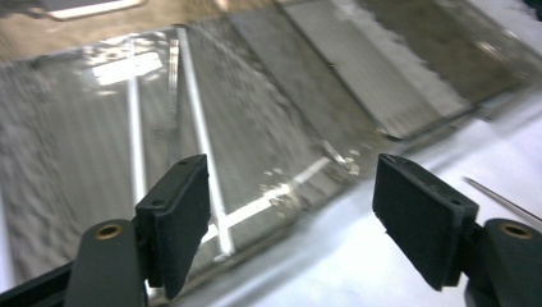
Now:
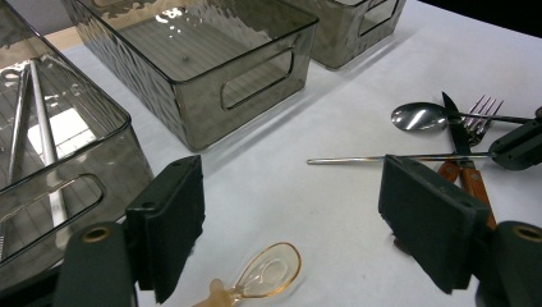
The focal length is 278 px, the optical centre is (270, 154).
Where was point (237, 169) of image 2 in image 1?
hidden
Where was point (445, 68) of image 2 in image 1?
out of view
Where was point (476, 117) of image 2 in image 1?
out of view
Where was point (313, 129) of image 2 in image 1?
[466, 193]
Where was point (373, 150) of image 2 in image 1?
hidden
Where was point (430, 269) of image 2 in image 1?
on the gripper
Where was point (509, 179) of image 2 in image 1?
out of view
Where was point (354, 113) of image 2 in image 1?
[510, 184]
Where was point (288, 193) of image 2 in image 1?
hidden
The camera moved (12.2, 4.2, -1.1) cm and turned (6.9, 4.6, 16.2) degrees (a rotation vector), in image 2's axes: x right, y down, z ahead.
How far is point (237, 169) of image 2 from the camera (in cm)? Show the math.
Match in image 1: hidden, so can't triangulate
Depth by eye: about 23.8 cm
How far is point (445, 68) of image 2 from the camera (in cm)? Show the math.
Match in image 1: out of view, so can't triangulate
Depth by eye: about 34.7 cm
